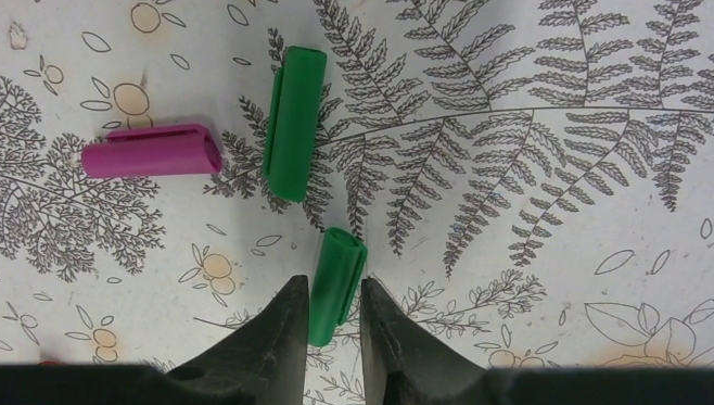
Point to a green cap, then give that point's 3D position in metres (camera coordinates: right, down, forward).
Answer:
(341, 263), at (-0.005, 0.019, 0.147)

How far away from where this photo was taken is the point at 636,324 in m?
0.156

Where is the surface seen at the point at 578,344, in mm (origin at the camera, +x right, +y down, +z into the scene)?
(75, 49, 160)

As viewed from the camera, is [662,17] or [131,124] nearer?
[662,17]

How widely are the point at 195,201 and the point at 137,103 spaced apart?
3.4 centimetres

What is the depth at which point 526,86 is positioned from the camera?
13.2 cm

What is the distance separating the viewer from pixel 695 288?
14.9cm

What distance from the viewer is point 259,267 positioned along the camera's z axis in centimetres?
15.9

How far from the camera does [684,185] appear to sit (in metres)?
0.138

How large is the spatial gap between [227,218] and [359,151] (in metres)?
0.049

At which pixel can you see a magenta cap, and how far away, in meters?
[152, 149], 0.137 meters

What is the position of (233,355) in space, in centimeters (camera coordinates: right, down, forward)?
(-2.2, 2.7, 8.2)

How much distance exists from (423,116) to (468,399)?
0.352 ft

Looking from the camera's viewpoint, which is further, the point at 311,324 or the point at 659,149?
the point at 311,324

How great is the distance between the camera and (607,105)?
0.433 ft

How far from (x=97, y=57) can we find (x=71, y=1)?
0.051ft

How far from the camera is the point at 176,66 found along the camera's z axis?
137 mm

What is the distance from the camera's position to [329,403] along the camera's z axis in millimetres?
179
